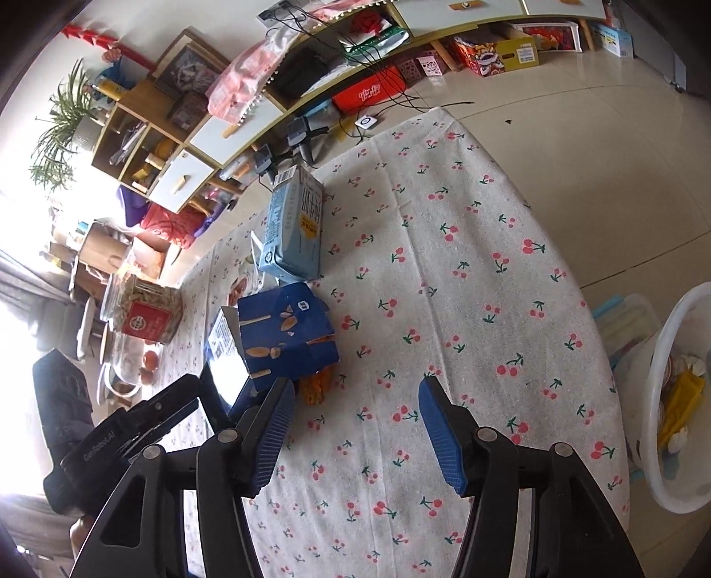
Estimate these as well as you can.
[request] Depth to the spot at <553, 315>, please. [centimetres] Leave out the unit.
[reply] 14.5
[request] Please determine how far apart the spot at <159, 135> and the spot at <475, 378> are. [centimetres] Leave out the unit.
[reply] 146.1
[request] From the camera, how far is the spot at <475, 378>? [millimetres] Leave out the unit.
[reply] 159
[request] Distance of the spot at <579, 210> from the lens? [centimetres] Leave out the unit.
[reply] 39.5
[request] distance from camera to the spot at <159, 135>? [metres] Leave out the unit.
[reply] 0.810
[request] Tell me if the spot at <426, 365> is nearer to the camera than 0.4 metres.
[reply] yes
